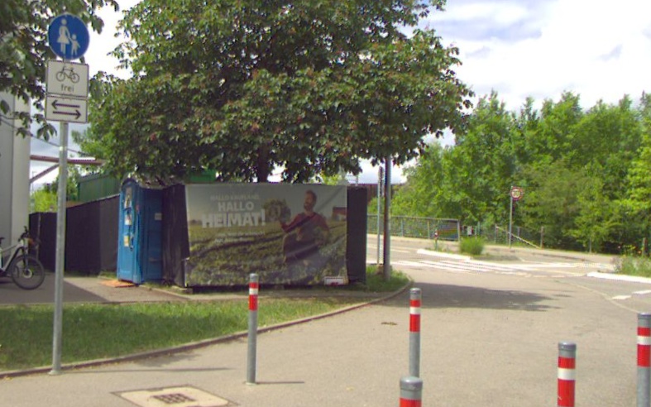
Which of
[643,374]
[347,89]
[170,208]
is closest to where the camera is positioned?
[643,374]

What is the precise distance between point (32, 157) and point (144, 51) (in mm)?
4544

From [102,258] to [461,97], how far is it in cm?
971

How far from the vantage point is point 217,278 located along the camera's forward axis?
15138 millimetres

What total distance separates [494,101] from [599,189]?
12.5m

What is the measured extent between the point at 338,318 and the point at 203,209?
175 inches

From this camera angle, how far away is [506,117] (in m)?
53.8

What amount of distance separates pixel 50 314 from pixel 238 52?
8.19 m

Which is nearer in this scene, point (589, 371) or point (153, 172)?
point (589, 371)

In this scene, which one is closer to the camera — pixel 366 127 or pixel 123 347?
pixel 123 347

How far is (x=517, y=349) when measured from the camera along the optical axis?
373 inches

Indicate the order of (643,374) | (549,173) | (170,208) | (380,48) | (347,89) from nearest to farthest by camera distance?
(643,374) < (347,89) < (380,48) < (170,208) < (549,173)

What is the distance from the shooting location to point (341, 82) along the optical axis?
14.2 meters

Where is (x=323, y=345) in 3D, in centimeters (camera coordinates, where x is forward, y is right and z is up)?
(910, -5, -148)

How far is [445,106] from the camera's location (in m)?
14.4

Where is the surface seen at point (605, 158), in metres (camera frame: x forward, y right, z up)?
(48.88, 14.74, 2.31)

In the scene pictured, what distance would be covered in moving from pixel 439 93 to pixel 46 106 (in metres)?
8.47

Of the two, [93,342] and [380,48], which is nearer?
[93,342]

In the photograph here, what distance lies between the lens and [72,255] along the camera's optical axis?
2264cm

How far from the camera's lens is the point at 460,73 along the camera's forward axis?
57.5 feet

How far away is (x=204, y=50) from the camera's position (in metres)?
14.9

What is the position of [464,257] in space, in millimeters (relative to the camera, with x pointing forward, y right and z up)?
(34912, 5368, -2098)

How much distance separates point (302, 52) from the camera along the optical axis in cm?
1808
